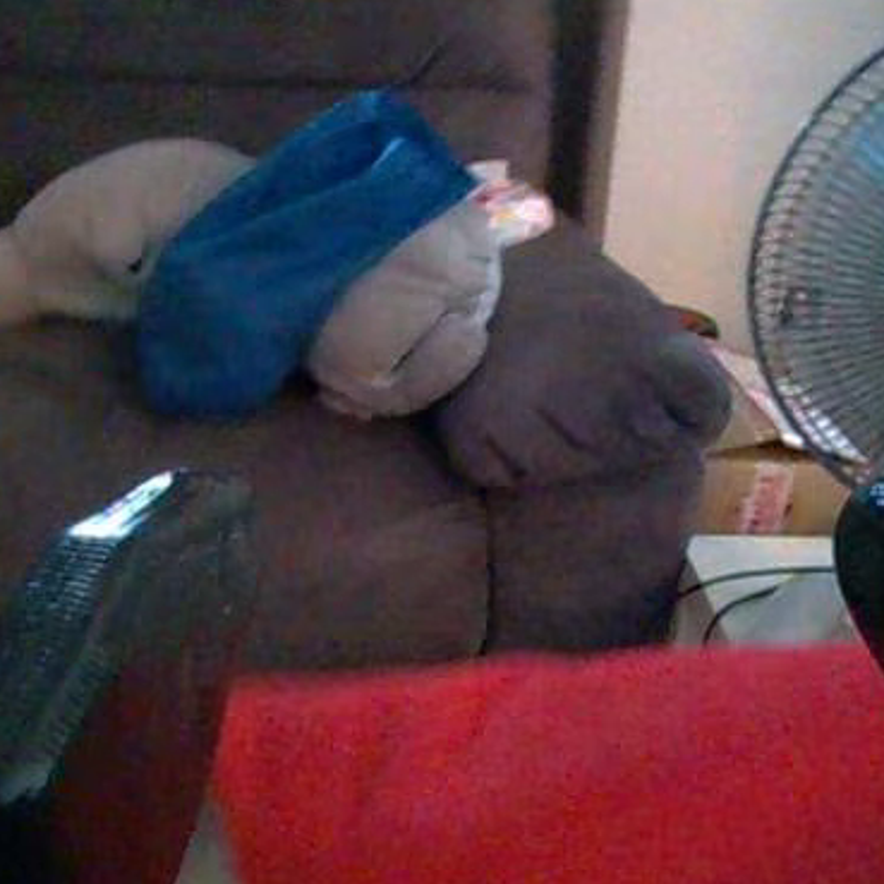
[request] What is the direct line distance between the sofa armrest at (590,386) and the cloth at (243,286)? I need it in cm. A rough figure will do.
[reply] 33
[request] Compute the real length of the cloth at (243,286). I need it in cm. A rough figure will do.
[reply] 38
